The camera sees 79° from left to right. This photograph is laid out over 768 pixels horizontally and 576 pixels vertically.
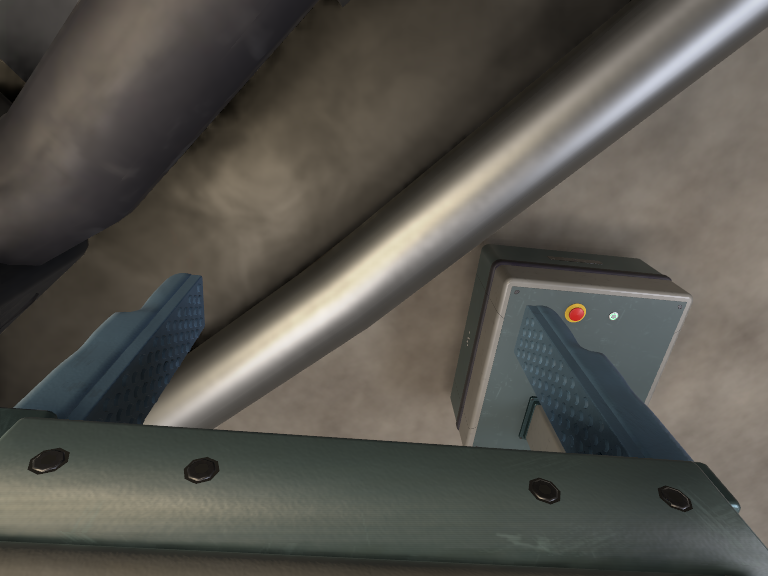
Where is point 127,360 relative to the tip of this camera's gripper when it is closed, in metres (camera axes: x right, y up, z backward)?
(-0.053, -0.007, 0.055)

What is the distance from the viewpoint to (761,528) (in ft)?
5.813

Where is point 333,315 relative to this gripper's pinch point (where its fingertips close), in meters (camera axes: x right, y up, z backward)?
(-0.026, -0.008, -0.138)

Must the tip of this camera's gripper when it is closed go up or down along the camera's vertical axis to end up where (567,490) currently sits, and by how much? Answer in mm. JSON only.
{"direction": "down", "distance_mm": 21}

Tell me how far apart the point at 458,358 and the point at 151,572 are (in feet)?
4.399

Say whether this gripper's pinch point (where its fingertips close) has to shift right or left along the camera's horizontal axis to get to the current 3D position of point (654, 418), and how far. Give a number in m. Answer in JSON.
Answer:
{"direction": "right", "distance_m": 0.071}

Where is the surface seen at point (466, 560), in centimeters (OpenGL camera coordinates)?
(1.1, -3.5, -6.0)

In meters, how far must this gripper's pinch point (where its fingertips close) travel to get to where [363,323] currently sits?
0.149

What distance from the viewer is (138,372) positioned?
0.365 ft

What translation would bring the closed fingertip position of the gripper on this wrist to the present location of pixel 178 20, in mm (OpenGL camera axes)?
(-73, 113, -17)

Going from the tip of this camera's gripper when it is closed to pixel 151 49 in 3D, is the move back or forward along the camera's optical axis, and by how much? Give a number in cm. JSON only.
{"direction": "forward", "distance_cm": 2.2}

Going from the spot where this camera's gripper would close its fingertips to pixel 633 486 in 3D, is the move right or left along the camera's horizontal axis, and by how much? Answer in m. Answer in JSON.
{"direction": "right", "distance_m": 0.045}

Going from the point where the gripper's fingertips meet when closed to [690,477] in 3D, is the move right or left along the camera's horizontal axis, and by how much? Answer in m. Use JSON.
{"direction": "right", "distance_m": 0.057}

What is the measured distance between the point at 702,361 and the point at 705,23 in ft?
4.907

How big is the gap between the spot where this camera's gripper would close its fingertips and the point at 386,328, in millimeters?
1193

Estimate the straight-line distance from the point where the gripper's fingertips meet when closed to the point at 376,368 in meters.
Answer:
1.268

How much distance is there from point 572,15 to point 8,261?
34.5cm

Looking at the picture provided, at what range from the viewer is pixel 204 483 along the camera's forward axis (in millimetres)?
64

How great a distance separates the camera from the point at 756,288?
1334mm

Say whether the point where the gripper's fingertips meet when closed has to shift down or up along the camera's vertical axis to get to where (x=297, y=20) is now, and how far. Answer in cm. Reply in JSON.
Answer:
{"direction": "up", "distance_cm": 12.9}
